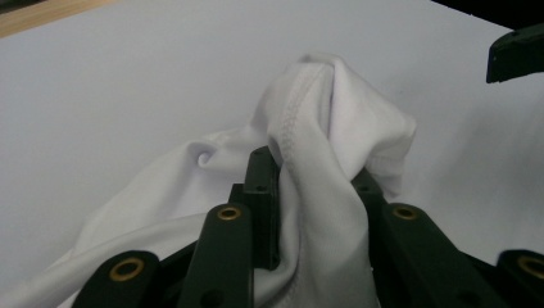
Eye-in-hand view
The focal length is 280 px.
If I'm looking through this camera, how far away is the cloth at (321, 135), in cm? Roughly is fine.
~9 centimeters
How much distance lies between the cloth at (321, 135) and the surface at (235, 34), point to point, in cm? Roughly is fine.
~20 centimeters
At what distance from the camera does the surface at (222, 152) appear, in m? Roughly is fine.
~0.16 meters
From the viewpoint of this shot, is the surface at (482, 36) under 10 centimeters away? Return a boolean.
False
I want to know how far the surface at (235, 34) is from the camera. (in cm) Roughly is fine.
~26 centimeters
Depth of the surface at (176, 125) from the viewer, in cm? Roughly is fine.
~19 centimeters
